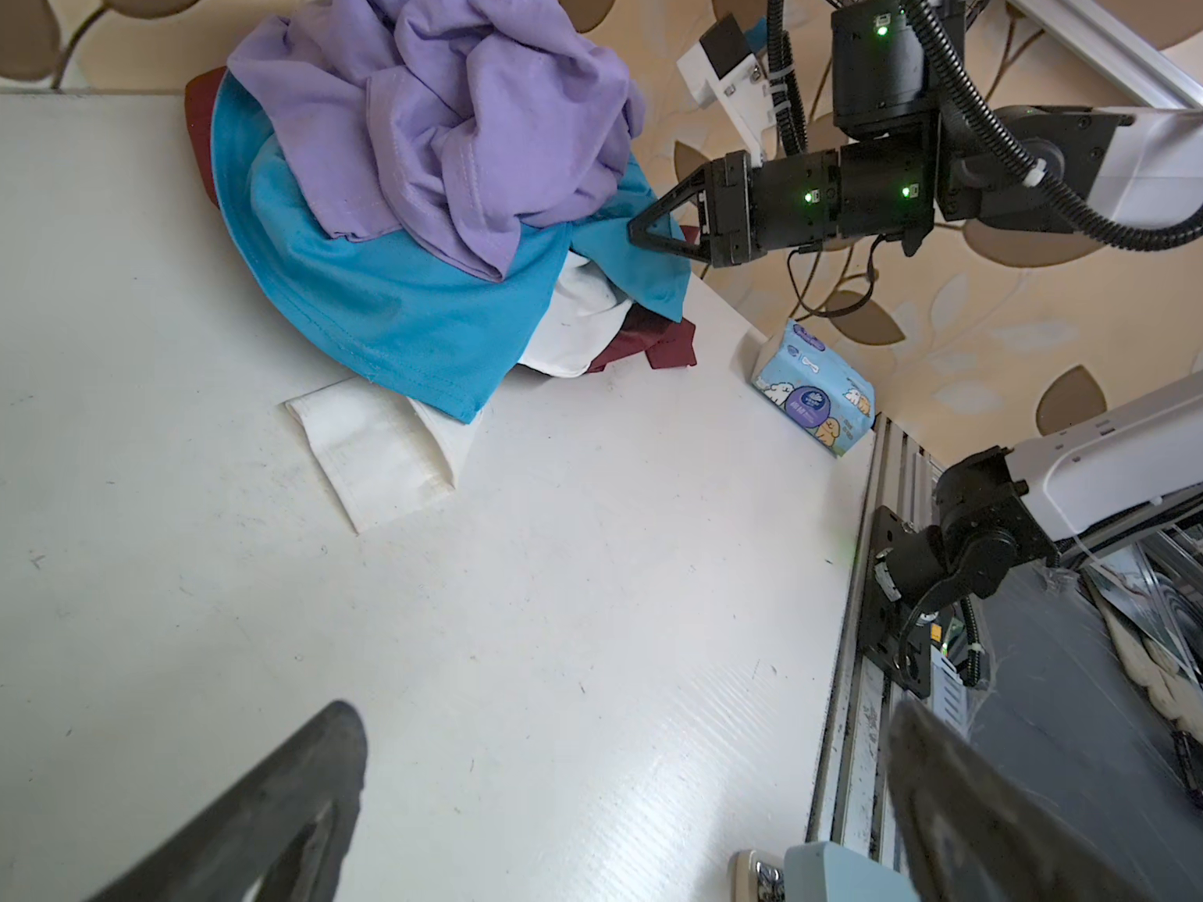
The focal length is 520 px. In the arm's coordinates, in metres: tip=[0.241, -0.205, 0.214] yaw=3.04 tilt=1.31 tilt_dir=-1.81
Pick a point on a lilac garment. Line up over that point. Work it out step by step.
Lilac garment: pixel (454, 119)
Where the gripper would land: (408, 900)
Offset right in the image ≈ -0.100 m, after correcting for the viewing angle (in raw pixels, the point is right of the landing spot)
Offset up in the image ≈ 0.355 m
Image right, in the arm's axes = (cos(yaw), sin(yaw)) = (cos(3.04), sin(3.04)) = (-0.995, 0.101)
Image up, in the arm's axes = (-sin(yaw), cos(yaw)) = (-0.101, -0.995)
Move = offset right × image right + offset up × image up = -0.100 × (-0.995, 0.101) + 0.355 × (-0.101, -0.995) = (0.064, -0.363) m
New position = tip + move = (0.241, -0.205) + (0.064, -0.363) = (0.305, -0.568) m
Distance to move = √(0.064² + (-0.363)²) = 0.369 m
Lined up before moving (within 0.02 m)? 0.369 ≥ 0.02, so no
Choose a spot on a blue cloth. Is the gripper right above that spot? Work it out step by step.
Blue cloth: pixel (423, 327)
Where the gripper would land: (408, 900)
Offset right in the image ≈ -0.077 m, after correcting for the viewing angle (in raw pixels, the point is right of the landing spot)
Offset up in the image ≈ 0.264 m
Image right, in the arm's axes = (cos(yaw), sin(yaw)) = (cos(3.04), sin(3.04)) = (-0.995, 0.101)
Image up, in the arm's axes = (-sin(yaw), cos(yaw)) = (-0.101, -0.995)
Move = offset right × image right + offset up × image up = -0.077 × (-0.995, 0.101) + 0.264 × (-0.101, -0.995) = (0.050, -0.270) m
New position = tip + move = (0.241, -0.205) + (0.050, -0.270) = (0.291, -0.475) m
Distance to move = √(0.050² + (-0.270)²) = 0.275 m
Lined up (within 0.02 m)? 0.275 ≥ 0.02, so no
